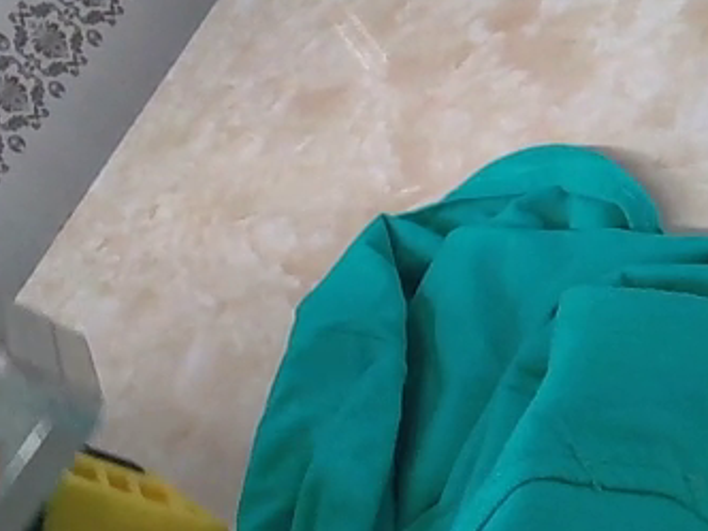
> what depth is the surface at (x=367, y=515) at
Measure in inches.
The surface at (x=367, y=515) appears at a camera distance of 12.4 in.
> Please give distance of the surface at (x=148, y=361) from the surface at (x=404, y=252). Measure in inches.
Measured point to point, the surface at (x=148, y=361) and the surface at (x=404, y=252) are 8.2 in apart.
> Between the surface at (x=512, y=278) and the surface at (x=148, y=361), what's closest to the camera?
In this photo, of the surface at (x=512, y=278) and the surface at (x=148, y=361), the one closer to the camera is the surface at (x=512, y=278).
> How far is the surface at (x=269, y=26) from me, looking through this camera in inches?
The depth at the surface at (x=269, y=26) is 27.3 in.
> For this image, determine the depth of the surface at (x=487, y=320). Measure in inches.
The camera's distance to the surface at (x=487, y=320) comes out to 13.8 in.
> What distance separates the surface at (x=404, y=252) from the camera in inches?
The surface at (x=404, y=252) has a depth from the camera of 16.0 in.
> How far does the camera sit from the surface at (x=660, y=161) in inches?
The surface at (x=660, y=161) is at a depth of 15.1 in.
